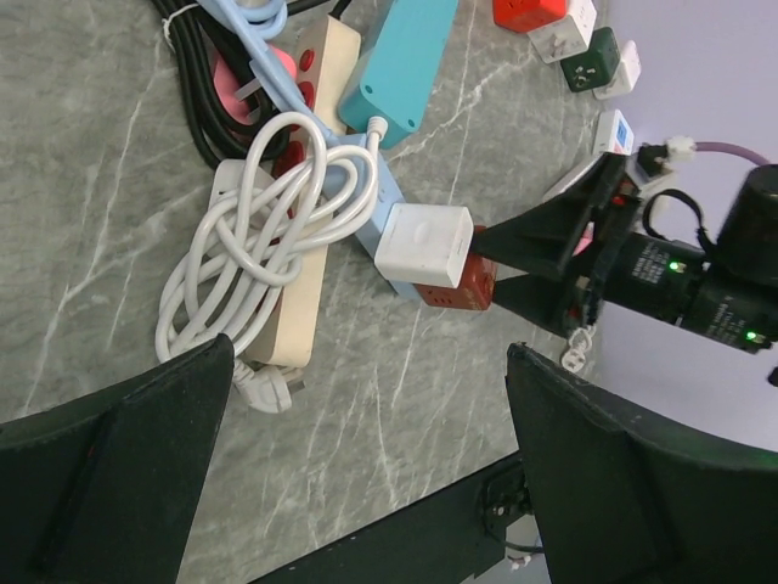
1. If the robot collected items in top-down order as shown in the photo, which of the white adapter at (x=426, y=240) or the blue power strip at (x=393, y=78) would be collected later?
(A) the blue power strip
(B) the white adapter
(B)
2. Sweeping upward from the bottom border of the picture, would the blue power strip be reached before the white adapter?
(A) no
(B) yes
(A)
